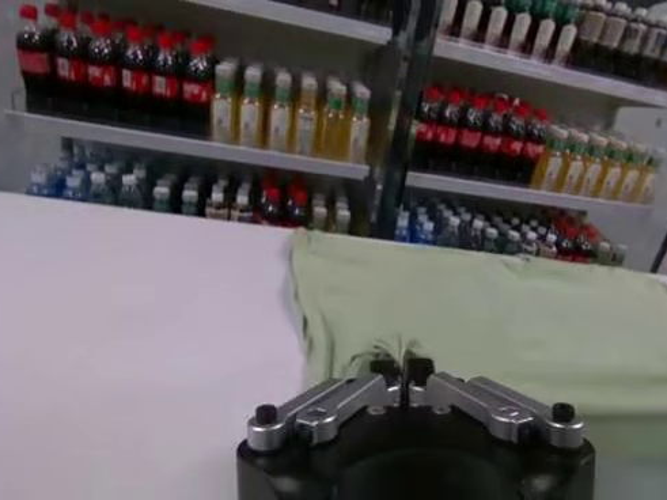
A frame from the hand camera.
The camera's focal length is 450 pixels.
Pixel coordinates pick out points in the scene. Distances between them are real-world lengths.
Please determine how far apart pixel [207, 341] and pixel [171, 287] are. That's roughly 85 millimetres.
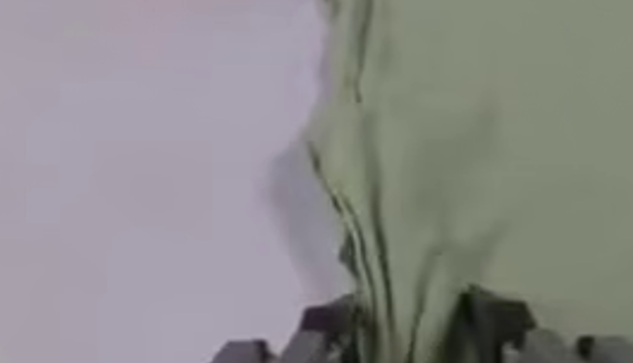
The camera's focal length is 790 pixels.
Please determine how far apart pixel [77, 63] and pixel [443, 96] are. That's roughly 183 millimetres.
